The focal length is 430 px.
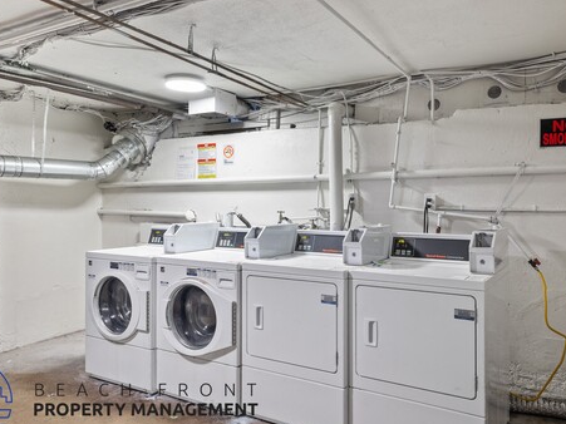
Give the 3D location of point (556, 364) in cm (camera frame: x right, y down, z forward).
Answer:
(184, 102, 279)

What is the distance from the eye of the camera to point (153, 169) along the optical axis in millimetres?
4750

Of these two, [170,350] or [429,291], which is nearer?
[429,291]

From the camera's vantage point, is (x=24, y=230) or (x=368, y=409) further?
(x=24, y=230)

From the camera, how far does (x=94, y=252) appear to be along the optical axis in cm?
351

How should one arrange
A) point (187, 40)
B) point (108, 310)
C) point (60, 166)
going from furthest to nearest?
point (60, 166), point (108, 310), point (187, 40)

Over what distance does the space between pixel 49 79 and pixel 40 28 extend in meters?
1.06

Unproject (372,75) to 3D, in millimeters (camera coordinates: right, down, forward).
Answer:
(722, -1098, 3392)

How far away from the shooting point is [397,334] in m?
2.31

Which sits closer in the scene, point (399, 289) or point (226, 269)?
point (399, 289)

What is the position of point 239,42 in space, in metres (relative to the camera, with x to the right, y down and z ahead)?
(-0.27, -1.07, 2.69)

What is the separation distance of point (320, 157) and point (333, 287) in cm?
151

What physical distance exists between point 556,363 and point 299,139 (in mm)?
2578

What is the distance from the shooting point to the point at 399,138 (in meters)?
3.31

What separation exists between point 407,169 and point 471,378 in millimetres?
1662

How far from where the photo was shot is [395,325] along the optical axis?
2.31m

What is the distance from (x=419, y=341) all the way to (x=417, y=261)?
60cm

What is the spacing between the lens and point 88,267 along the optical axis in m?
3.55

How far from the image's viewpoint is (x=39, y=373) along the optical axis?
3.65 meters

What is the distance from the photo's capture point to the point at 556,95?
2822mm

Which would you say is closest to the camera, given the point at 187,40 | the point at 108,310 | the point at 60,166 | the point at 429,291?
the point at 429,291

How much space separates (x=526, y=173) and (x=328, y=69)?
161cm

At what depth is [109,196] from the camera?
5035 mm
